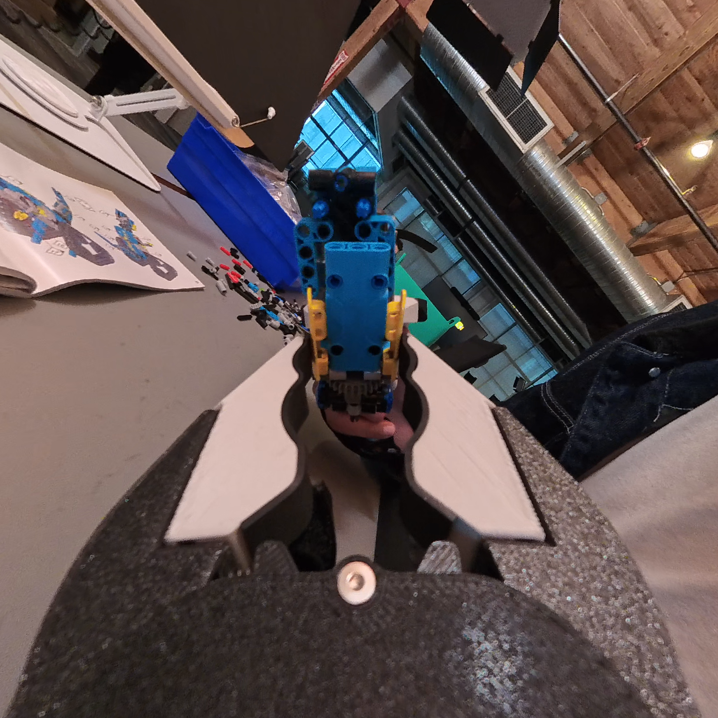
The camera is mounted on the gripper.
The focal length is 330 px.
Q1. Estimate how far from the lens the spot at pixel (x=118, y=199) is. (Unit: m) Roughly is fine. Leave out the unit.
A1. 0.34

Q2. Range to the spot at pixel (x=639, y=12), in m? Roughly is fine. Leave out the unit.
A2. 2.45

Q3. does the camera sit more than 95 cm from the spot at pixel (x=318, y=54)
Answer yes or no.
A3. No

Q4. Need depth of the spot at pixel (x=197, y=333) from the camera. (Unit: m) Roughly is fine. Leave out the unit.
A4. 0.29

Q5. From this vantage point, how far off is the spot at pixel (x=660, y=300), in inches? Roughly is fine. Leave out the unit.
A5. 127

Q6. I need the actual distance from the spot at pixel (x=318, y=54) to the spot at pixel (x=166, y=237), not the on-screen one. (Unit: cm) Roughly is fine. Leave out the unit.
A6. 37

